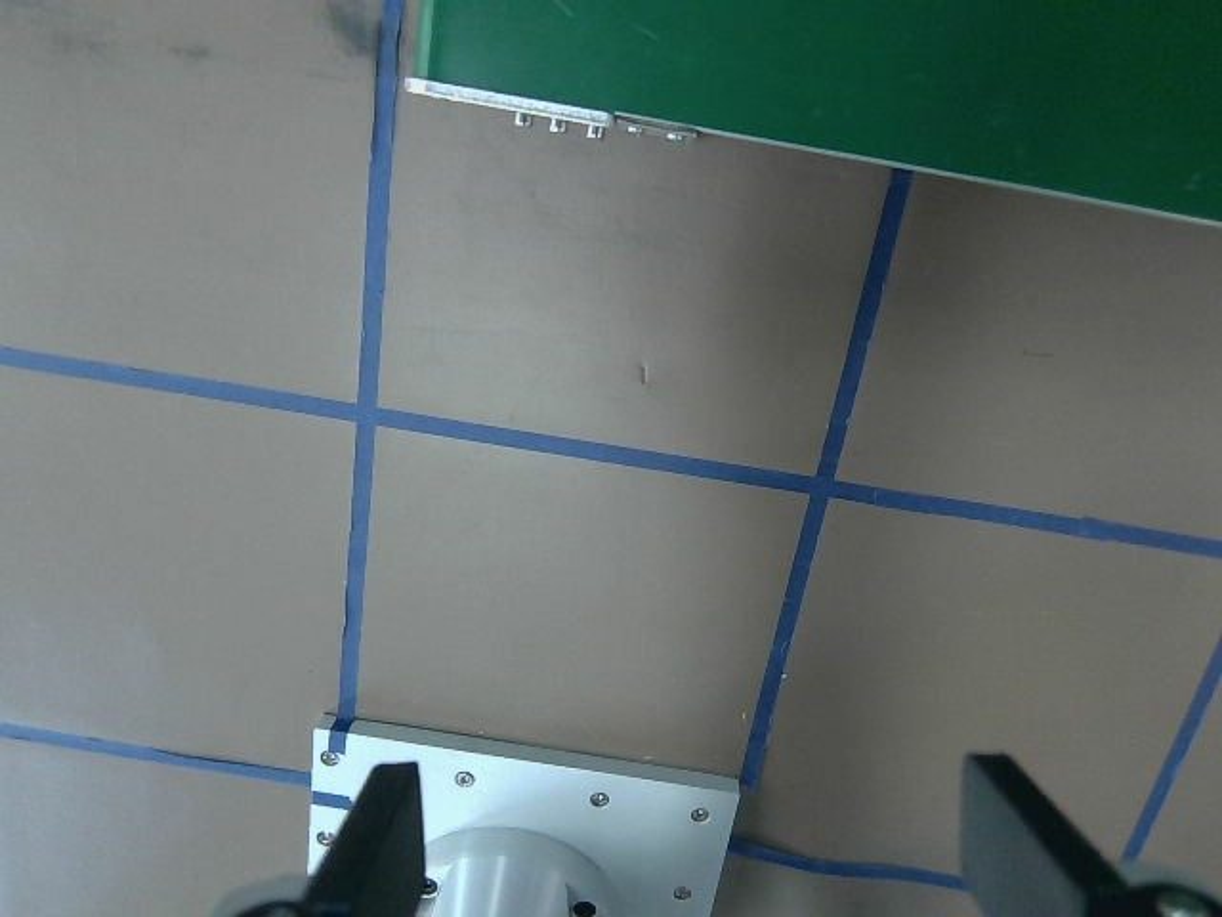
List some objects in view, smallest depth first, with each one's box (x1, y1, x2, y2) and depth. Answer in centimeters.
green board: [416, 0, 1222, 222]; 33.1 cm
silver metal plate: [309, 716, 739, 917]; 52.7 cm

